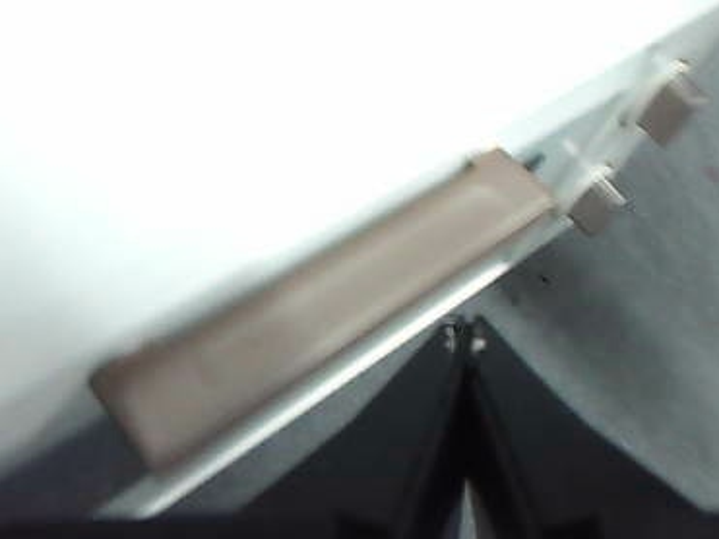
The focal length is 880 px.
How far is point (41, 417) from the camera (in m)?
0.20
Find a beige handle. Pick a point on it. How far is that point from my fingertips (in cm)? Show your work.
Where the fingertips would meet: pixel (471, 379), depth ≈ 12.3 cm
Beige handle: pixel (185, 388), depth ≈ 20.1 cm
Ahead = object depth - fingertip depth = 20.1 - 12.3 = 7.8 cm
Right of the fingertips ≈ -6.5 cm
Down from the fingertips ≈ 2.1 cm
Total distance = sqrt(ahead^2 + right^2 + down^2) = sqrt(7.8^2 + (-6.5)^2 + 2.1^2) = 10.4 cm
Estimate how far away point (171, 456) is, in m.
0.19
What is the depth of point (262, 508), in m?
0.08
